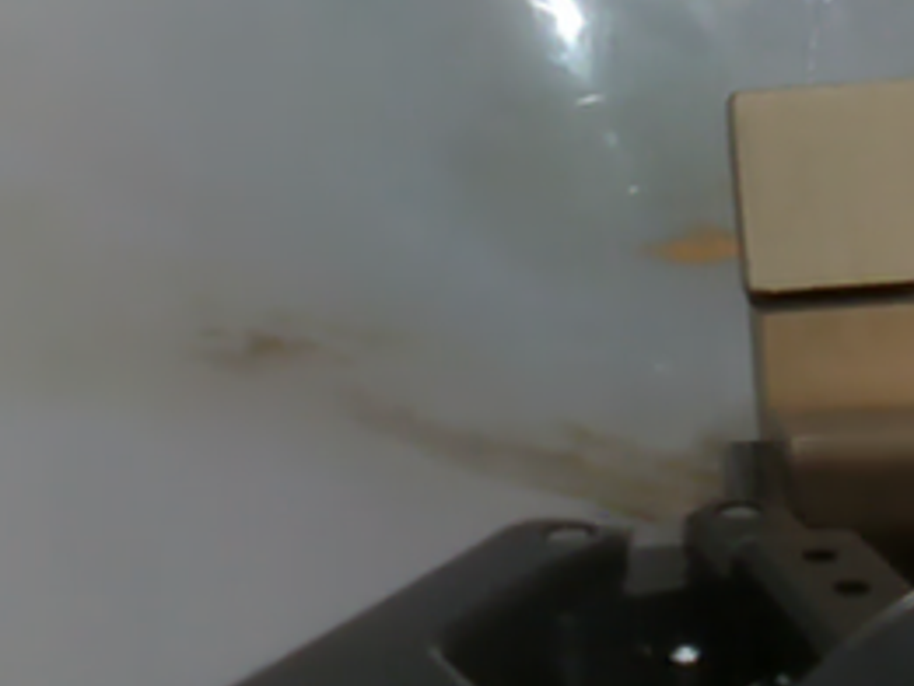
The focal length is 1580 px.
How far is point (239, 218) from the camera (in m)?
0.26
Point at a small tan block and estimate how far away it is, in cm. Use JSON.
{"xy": [838, 159], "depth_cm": 23.1}
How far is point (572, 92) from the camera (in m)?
0.26
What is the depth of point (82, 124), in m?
0.26
